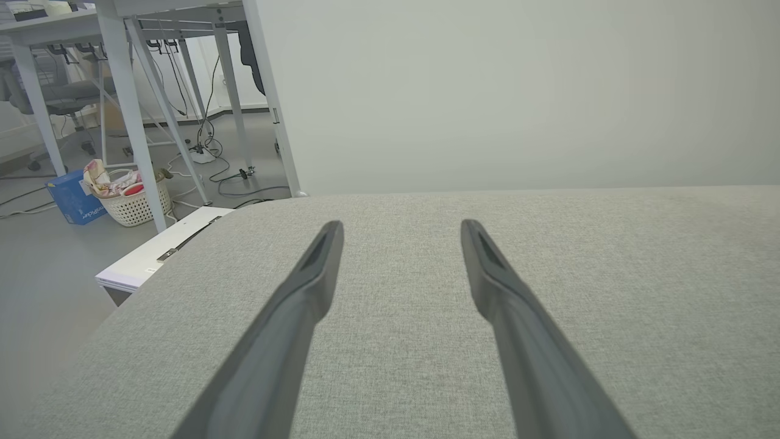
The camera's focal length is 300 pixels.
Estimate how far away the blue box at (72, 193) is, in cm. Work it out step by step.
Actual size ≈ 21.6 cm
Edge pixels: (62, 176), (89, 222)
Size in pixels = sqrt((89 - 62)^2 + (222 - 176)^2) = 53 px
Distance = focal length * actual size / size in pixels = 300 * 21.6 / 53 = 122.3 cm
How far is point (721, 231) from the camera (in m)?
0.322
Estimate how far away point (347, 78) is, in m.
0.615
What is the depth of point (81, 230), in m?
1.221
